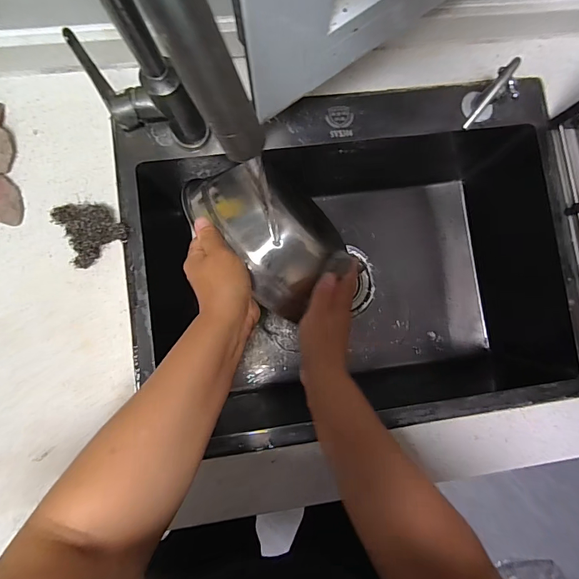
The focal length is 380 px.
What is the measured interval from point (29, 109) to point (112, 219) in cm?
18.2

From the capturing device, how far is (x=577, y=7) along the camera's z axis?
0.50 meters

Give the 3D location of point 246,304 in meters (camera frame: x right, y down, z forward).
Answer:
(-0.040, 0.013, 0.372)

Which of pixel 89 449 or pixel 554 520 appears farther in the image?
pixel 554 520

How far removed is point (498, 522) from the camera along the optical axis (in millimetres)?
1233

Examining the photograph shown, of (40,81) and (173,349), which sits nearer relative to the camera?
(173,349)

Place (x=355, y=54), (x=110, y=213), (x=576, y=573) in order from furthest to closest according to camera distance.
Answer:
(x=576, y=573) > (x=110, y=213) > (x=355, y=54)

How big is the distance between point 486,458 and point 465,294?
1.537 feet

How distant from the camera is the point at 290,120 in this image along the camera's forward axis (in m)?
0.51

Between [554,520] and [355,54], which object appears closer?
[355,54]

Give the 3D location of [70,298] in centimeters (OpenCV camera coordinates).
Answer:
(-26.2, 1.0, 48.3)

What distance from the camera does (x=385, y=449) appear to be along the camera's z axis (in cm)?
34.9

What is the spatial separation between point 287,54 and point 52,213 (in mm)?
356

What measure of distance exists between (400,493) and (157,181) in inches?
18.33

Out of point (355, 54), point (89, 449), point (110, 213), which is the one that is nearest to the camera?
point (89, 449)

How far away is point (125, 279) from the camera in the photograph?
490 mm

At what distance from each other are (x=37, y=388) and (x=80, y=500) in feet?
0.83

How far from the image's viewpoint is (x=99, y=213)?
0.47 meters

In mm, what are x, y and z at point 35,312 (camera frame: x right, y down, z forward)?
(-301, 27, 481)

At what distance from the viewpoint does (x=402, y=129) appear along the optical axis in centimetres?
51.9

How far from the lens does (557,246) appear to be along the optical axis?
51.7 cm

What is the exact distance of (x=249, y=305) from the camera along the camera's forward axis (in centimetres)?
38.1

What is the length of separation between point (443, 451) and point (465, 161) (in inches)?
20.58
